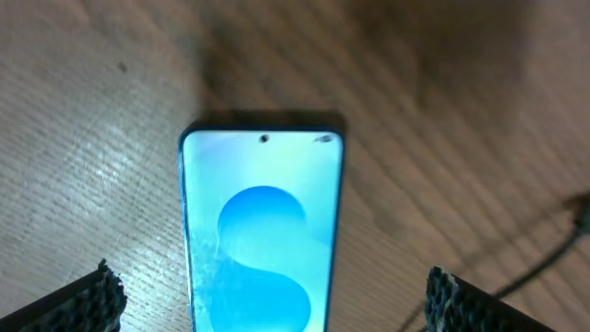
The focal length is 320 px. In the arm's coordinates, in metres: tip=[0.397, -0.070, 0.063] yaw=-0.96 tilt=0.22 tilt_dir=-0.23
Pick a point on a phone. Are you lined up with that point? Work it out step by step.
Phone: at (260, 248)
Where the gripper would land: (254, 209)
Gap right in the picture ≈ 0.003 m
Gap up in the picture ≈ -0.022 m
Picture right, in the arm's axes = (cos(yaw), sin(yaw)) = (cos(-0.96), sin(-0.96)) = (0.574, -0.819)
Picture up, in the arm's axes = (-sin(yaw), cos(yaw)) = (0.819, 0.574)
Move = gap right × picture right + gap up × picture up = 0.003 × (0.574, -0.819) + (-0.022) × (0.819, 0.574) = (-0.016, -0.015) m
New position = tip + move = (0.397, -0.070) + (-0.016, -0.015) = (0.381, -0.085) m
Length of the move = √((-0.016)² + (-0.015)²) = 0.022 m
Lined up (within 0.02 m)? 0.022 ≥ 0.02, so no
